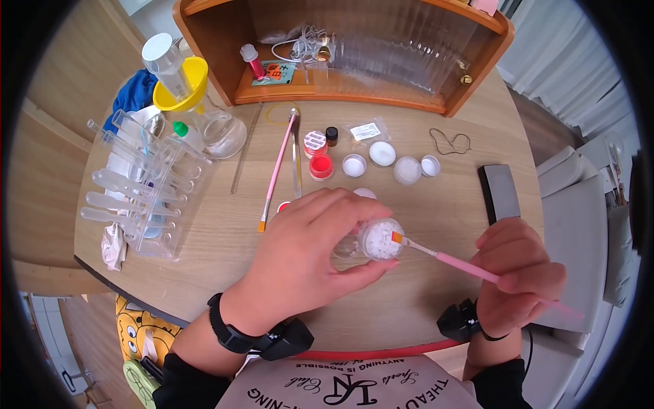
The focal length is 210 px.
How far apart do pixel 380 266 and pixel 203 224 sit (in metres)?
0.232

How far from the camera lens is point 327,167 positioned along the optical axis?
247 mm

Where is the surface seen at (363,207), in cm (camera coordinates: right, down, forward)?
(2.5, 0.2, 13.8)

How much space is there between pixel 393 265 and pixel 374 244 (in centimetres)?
2.3

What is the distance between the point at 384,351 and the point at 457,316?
105 millimetres

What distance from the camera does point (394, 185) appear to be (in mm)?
259

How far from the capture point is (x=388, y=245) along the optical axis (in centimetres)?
15.2

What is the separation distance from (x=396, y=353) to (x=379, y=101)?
1.157 ft

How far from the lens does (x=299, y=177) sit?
0.261 m

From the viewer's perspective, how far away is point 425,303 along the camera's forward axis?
22.3 centimetres

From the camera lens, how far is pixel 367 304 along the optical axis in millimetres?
228

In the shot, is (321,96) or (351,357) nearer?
(351,357)

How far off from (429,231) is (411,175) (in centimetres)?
7.5

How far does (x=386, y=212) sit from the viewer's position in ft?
0.494

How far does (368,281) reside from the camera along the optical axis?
0.476 ft

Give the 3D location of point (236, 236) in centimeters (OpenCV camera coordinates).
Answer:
(-11.4, 4.2, 24.7)

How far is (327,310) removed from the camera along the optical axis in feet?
0.751

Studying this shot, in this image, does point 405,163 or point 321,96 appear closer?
point 405,163

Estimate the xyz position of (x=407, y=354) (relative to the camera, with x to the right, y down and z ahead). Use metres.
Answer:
(0.107, 0.199, 0.208)

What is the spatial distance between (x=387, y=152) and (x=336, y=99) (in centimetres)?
11.0
